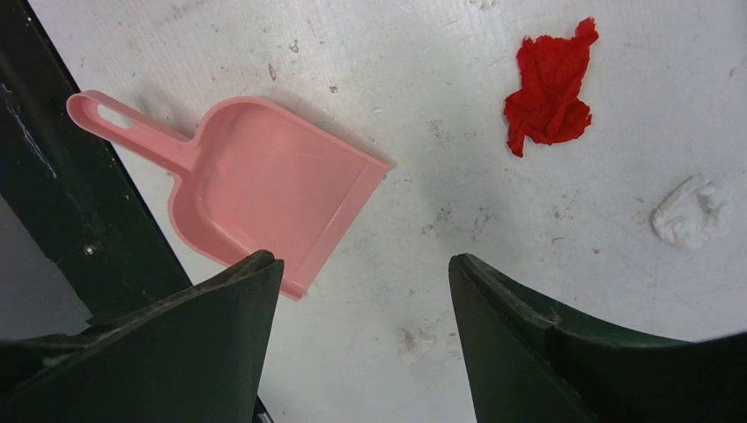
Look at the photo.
Operator: Would a 3 in advance of the TCP along its approach vector fall short of the red scrap near (545, 112)?
Robot: yes
Operator: Does the red scrap near (545, 112) lie on the left-hand or right-hand side of the gripper? Tell me briefly.
Robot: Right, that's it.
Operator: How far laterally do the gripper fingers have to travel to be aligned with the pink dustpan near (276, 184)? Use inches. Tell me briefly.
Robot: About 2.8 in left, I think.
Operator: The gripper tips — how far from the pink handle near (151, 140)? Use inches. Tell me briefly.
Robot: My estimate: 8.0 in.
Operator: remaining TCP advance to the pink dustpan near (276, 184)? Use inches. Tell me briefly.
Robot: 5.0 in more.
